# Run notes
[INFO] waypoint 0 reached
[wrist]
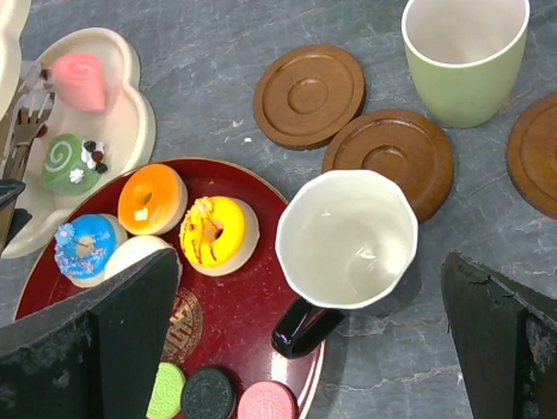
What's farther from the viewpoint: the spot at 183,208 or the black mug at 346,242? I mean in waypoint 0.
the spot at 183,208
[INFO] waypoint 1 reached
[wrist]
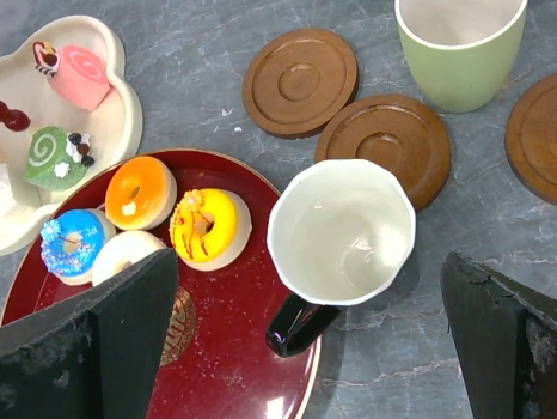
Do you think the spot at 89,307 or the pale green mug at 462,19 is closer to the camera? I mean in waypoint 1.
the spot at 89,307
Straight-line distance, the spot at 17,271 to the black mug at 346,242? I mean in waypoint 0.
366 mm
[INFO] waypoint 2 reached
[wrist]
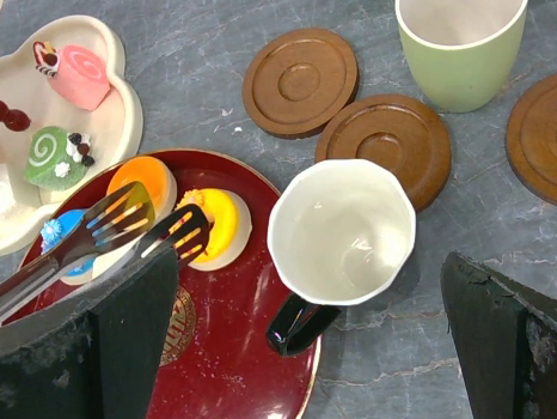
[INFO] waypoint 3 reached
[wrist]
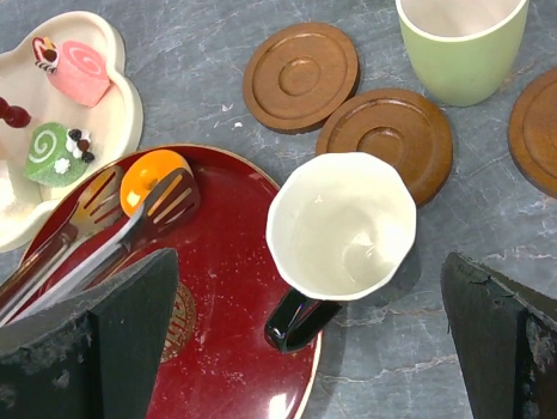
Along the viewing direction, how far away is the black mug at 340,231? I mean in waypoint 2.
319 mm
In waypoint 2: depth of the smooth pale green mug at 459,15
340 mm
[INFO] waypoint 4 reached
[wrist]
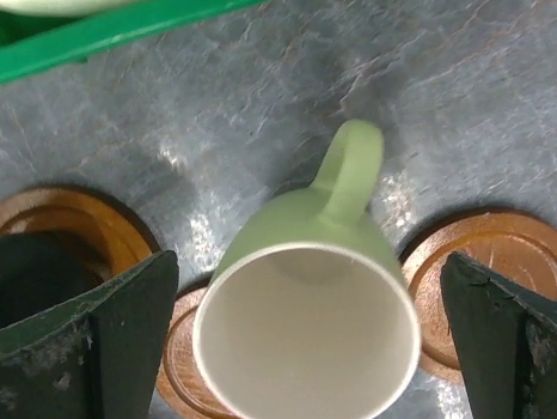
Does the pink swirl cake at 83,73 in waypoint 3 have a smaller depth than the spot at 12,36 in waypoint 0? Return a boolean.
false
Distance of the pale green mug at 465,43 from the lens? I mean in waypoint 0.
365 mm
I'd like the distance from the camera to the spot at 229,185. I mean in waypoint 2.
415 mm
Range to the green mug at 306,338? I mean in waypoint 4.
221 mm
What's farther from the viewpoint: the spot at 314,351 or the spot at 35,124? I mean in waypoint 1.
the spot at 35,124
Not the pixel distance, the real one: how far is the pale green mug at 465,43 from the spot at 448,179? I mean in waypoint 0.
111 mm
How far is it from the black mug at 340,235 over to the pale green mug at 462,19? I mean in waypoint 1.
190 mm
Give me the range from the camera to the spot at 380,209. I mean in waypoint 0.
307 mm
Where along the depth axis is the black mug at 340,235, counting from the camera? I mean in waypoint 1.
321 mm
